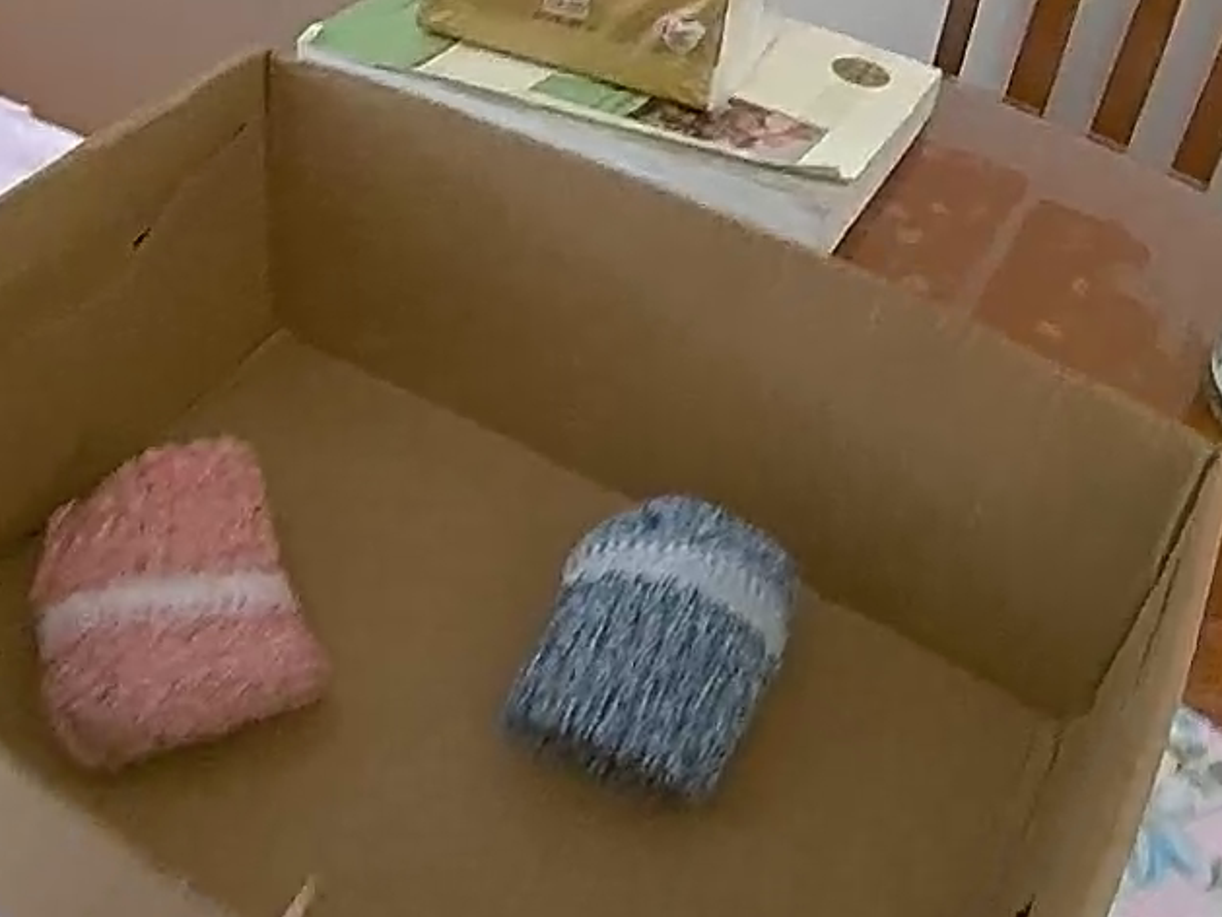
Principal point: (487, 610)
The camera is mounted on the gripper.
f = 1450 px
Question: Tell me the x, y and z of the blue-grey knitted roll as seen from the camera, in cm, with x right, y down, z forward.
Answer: (4.9, 0.5, 34.5)

